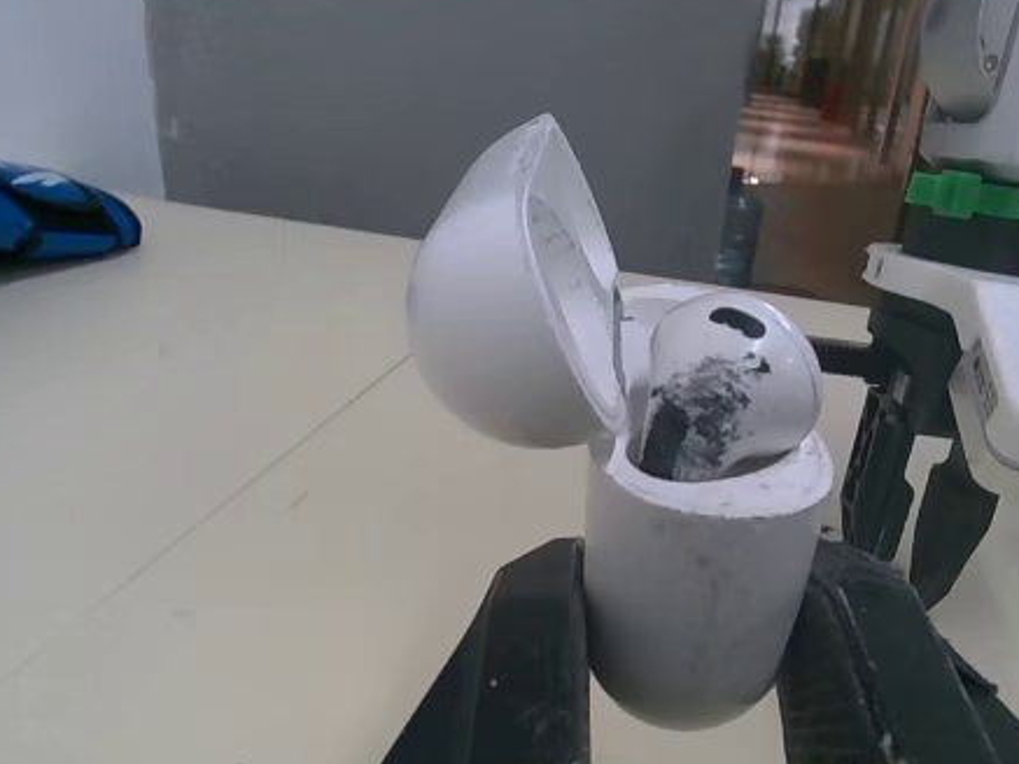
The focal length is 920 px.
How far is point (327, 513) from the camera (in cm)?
31.3
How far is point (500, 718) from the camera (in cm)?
6.5
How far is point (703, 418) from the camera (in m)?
0.072
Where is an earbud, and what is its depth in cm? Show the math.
Position in the image: (738, 383)
Edges: (652, 381), (819, 398)
Size in the image = √((819 - 652)² + (398 - 381)²) = 168 px
True size ≈ 1.3 cm
Depth = focal length · true size / size in the image = 920 · 1.3 / 168 = 7.1 cm
